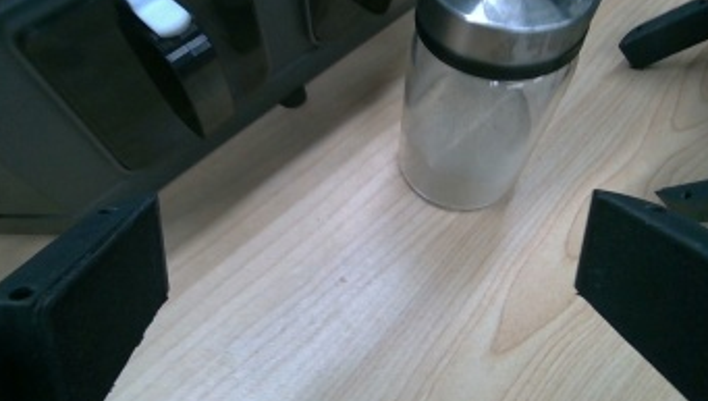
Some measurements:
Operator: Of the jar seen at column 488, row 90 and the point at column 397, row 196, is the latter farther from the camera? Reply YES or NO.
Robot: YES.
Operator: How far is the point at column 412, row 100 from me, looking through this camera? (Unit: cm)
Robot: Approx. 18.4cm.
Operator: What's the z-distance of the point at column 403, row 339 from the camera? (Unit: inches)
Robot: Approx. 7.6in.
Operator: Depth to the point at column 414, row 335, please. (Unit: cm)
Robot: Approx. 19.4cm.
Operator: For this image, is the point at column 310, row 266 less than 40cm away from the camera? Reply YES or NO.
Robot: YES.
